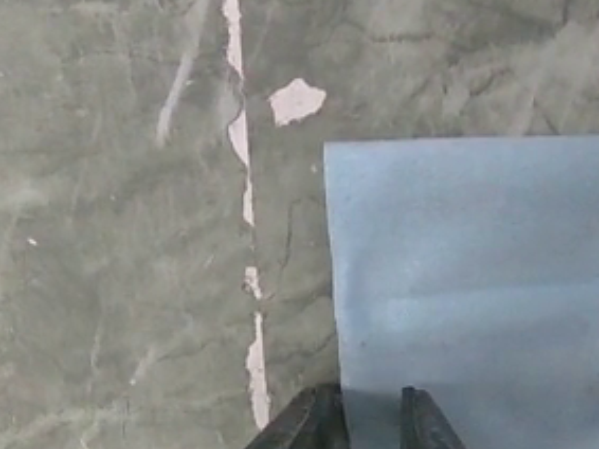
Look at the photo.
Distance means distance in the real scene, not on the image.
Straight-line distance, the spot at pixel (x=242, y=81) to the spot at pixel (x=240, y=32): 0.7cm.
The depth of the spot at pixel (x=242, y=81) is 13.6cm.
The camera sees the spot at pixel (x=504, y=407) at a depth of 15.0cm.
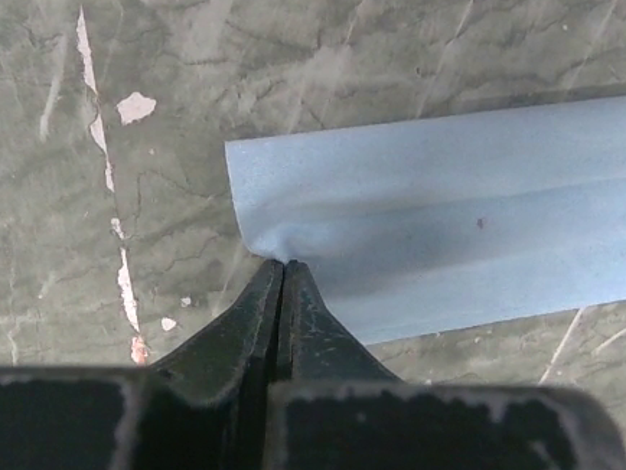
Straight-line distance, the spot at pixel (x=9, y=302) to the spot at pixel (x=266, y=166): 7.7cm.
The depth of the spot at pixel (x=582, y=16) is 13.3cm.
The camera sees the spot at pixel (x=191, y=140) at a depth of 13.4cm.
